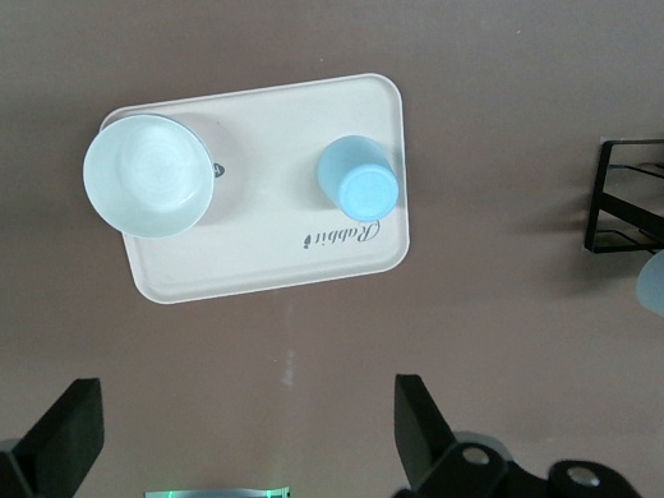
The blue tumbler lies, in relation to the bowl near (x=148, y=176), on the right side of it in the image.
In this picture, the bowl near (x=148, y=176) is positioned, with respect to the tray near (x=253, y=271), to the left.
Sliding the bowl near (x=148, y=176) over to the tray near (x=253, y=271) would move it in the image in this vertical direction: down.
Looking at the image, the tray near (x=253, y=271) is positioned relative to the blue tumbler in this vertical direction: down.
